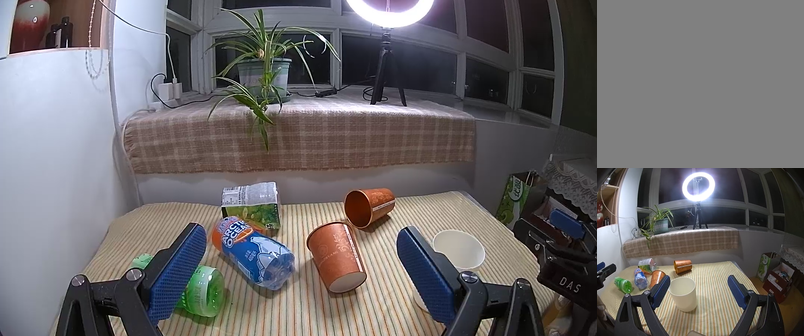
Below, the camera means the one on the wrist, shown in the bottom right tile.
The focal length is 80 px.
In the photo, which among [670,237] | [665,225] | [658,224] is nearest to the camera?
[670,237]

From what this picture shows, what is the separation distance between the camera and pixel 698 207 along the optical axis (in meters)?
0.499

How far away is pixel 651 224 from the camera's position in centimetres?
40.7

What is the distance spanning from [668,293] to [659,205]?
1259 millimetres

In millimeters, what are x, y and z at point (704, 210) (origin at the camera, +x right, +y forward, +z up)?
(79, 1095, 658)

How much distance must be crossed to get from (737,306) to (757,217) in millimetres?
1614

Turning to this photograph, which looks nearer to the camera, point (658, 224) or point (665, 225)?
point (658, 224)

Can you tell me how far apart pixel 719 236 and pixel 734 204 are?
102.5cm

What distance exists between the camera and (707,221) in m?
1.163

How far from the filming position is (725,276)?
1.141ft

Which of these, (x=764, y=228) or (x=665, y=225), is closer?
(x=665, y=225)

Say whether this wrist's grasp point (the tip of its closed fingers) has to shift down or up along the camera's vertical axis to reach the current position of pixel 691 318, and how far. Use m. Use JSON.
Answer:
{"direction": "down", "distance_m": 0.150}

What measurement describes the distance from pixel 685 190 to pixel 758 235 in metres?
0.661

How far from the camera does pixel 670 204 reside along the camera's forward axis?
0.989 meters

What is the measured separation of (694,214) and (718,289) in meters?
1.134

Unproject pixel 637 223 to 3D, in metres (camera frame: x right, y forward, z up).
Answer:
(-0.696, 0.653, 0.346)

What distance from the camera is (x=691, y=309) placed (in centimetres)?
19.5

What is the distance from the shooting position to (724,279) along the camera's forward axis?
1.086ft

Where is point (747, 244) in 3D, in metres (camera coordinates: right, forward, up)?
(0.351, 0.503, 0.066)

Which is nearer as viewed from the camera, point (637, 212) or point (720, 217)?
point (637, 212)

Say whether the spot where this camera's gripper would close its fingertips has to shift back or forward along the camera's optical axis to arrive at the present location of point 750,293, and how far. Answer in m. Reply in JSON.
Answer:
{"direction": "back", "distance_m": 0.064}

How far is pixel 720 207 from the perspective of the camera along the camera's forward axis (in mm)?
1081

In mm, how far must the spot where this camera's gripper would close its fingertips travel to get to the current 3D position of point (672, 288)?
122

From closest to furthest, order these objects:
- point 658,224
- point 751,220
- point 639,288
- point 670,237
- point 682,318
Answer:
point 682,318, point 639,288, point 670,237, point 658,224, point 751,220

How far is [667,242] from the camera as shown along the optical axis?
46.6cm

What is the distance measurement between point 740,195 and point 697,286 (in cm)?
154.9

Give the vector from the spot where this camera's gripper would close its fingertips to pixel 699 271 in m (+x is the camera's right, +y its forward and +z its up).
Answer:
(0.002, 0.279, -0.054)
